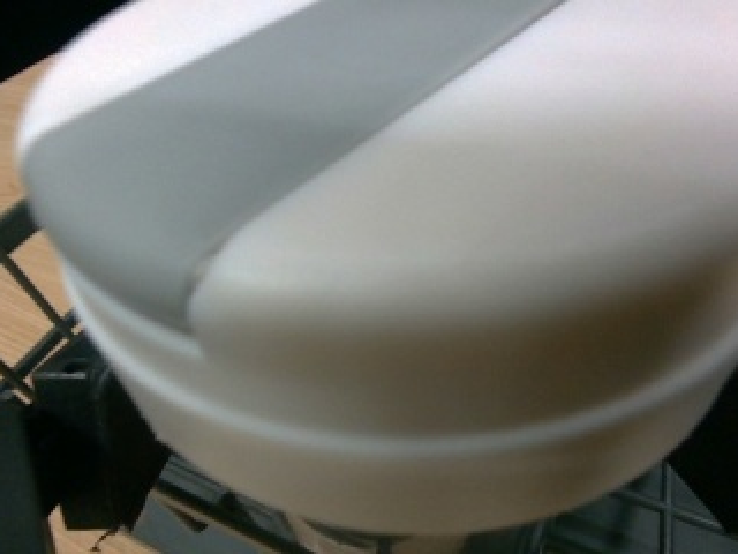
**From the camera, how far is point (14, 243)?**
136 mm.

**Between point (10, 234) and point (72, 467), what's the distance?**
99 mm.

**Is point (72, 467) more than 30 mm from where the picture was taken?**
Yes.

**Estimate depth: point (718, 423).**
69 mm.

